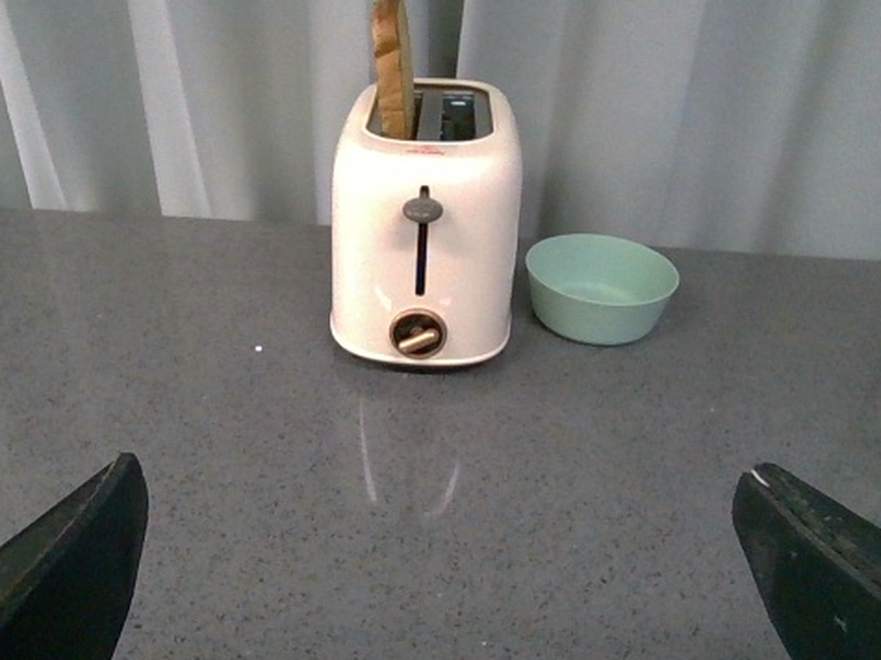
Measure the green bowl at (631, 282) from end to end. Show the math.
True size ~ 11.3 cm
Edges: (531, 289), (674, 289)
Size in pixels = 674 - 531 = 143 px
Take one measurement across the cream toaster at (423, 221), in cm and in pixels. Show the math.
True size ~ 12.1 cm
Edges: (332, 221), (515, 223)
Size in pixels = sqrt((515 - 332)**2 + (223 - 221)**2) = 183 px
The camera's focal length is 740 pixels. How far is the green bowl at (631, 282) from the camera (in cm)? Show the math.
Distance from the camera = focal length * true size / size in pixels = 740 * 11.3 / 143 = 58.5 cm
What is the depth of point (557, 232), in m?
0.769
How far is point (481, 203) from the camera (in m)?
0.463
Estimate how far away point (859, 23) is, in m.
0.613
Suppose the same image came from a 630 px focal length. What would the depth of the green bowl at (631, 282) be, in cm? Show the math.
Distance from the camera = focal length * true size / size in pixels = 630 * 11.3 / 143 = 49.8 cm
